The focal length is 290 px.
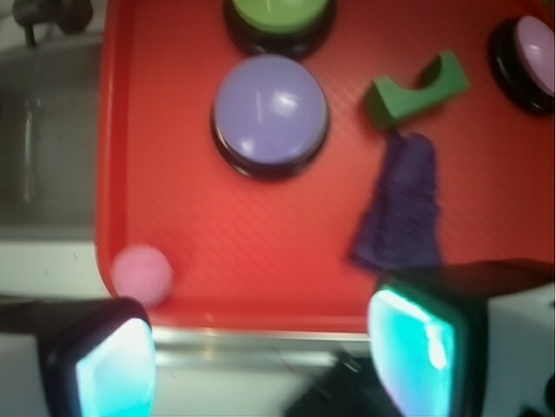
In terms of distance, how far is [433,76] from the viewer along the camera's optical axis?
0.652ft

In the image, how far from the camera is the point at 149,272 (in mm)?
187

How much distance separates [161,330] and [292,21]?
0.806 ft

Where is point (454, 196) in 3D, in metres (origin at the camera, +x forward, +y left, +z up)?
(0.214, -0.147, 0.012)

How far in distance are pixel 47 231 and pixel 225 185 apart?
0.155m

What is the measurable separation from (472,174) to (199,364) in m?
0.257

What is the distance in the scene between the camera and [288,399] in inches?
8.16

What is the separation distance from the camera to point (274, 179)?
214mm

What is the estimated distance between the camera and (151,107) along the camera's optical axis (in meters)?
0.226

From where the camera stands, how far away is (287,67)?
0.184 metres

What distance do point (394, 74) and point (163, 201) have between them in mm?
208

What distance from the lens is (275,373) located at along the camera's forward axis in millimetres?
210

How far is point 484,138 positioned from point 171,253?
26.2cm

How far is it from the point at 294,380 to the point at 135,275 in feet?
0.451

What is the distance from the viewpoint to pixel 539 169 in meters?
0.213

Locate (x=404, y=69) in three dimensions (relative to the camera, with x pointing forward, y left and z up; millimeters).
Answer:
(219, -111, 114)

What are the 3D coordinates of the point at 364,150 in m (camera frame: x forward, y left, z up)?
(0.215, -0.076, 0.047)

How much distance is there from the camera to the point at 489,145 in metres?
0.215
